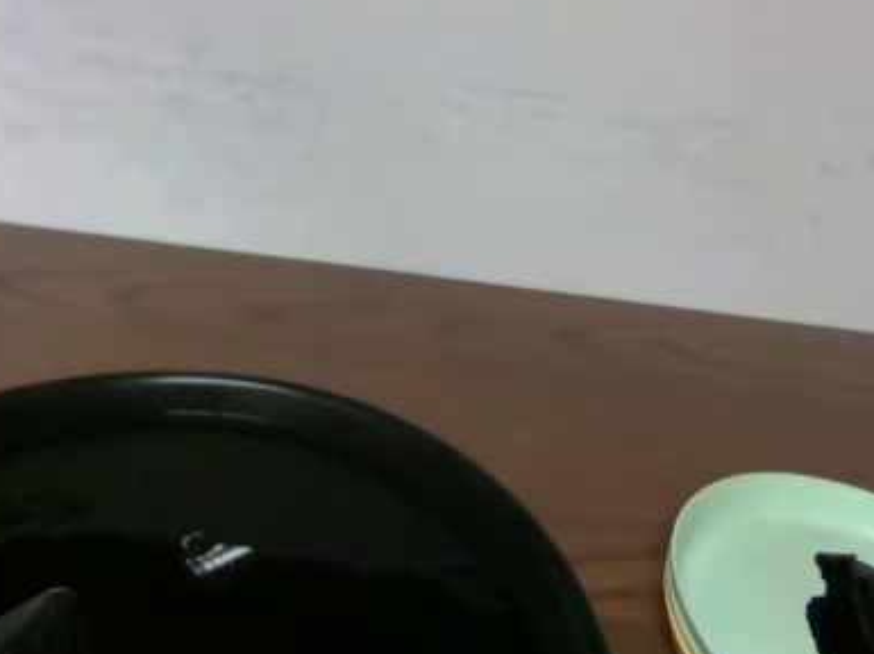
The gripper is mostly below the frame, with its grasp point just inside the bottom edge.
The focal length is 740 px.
TCP lateral offset to the pale plate located at (766, 518) - right by 17cm
the pale plate located at (766, 518) ahead of fingertips along the gripper's axis - 24cm
